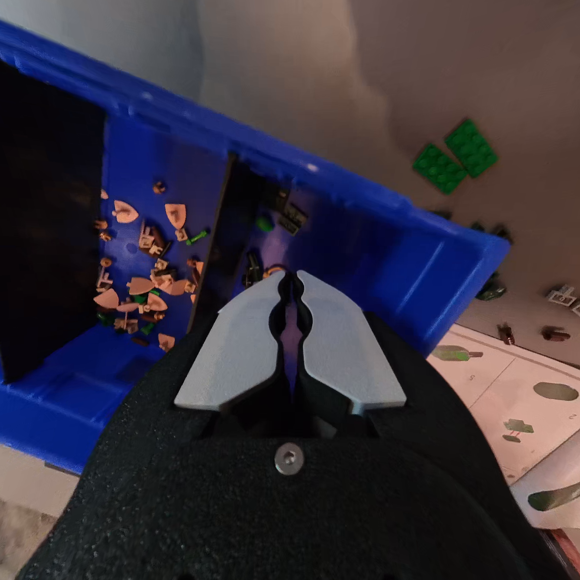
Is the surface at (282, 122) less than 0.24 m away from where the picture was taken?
Yes.
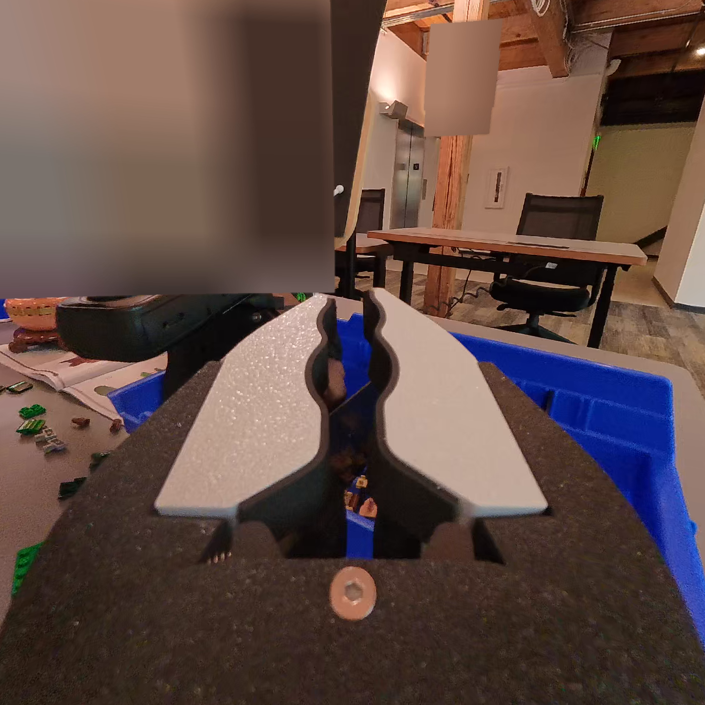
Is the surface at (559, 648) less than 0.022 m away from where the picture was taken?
No.
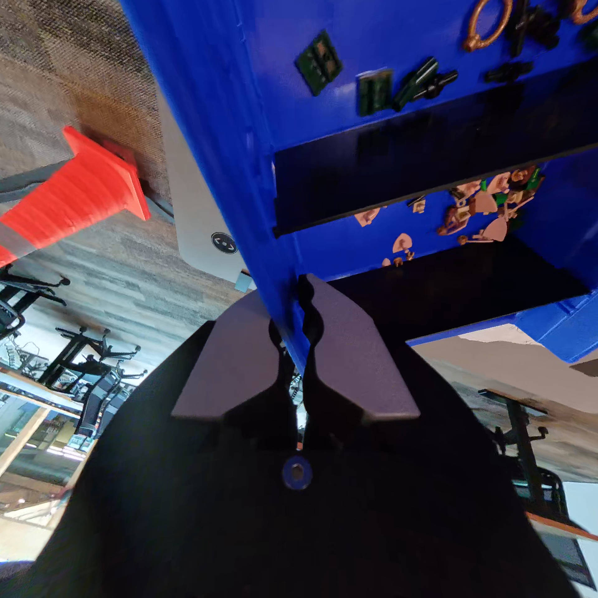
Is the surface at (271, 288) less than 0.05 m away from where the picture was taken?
No.
